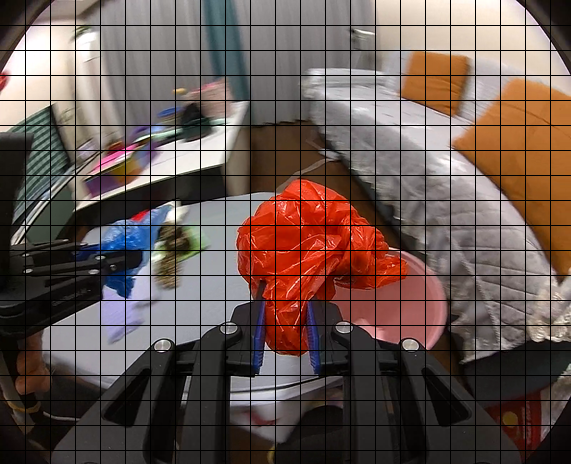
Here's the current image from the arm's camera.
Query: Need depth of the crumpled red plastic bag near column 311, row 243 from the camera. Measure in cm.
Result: approx. 11.4 centimeters
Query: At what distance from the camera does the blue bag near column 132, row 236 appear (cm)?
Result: approx. 14.5 centimeters
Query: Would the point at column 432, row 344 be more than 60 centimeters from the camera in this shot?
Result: no
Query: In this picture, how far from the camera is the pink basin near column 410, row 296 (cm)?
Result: approx. 40.6 centimeters
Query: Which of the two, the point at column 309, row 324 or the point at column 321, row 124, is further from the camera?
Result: the point at column 321, row 124
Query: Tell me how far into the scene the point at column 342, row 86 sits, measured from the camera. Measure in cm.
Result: approx. 144.3 centimeters
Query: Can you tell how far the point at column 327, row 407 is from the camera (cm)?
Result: approx. 30.6 centimeters
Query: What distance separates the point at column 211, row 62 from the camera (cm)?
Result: approx. 156.8 centimeters
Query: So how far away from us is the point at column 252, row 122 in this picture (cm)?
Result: approx. 212.2 centimeters
